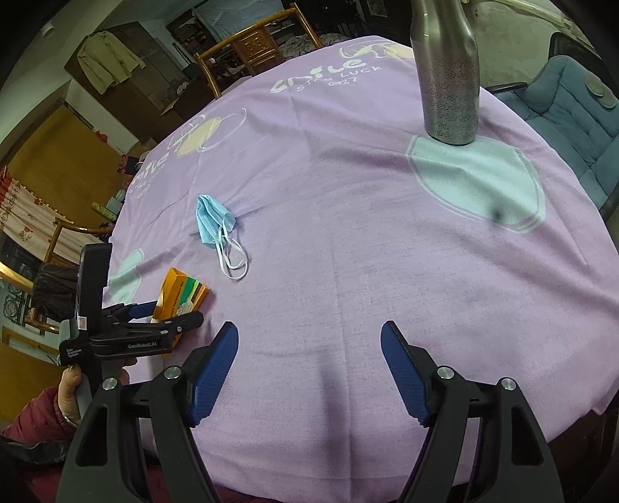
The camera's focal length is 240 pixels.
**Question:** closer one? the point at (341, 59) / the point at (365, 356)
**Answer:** point at (365, 356)

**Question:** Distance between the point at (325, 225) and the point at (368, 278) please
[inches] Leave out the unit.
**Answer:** 2.8

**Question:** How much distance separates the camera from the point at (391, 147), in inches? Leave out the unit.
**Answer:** 9.2

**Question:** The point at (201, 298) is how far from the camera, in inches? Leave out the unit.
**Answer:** 9.9

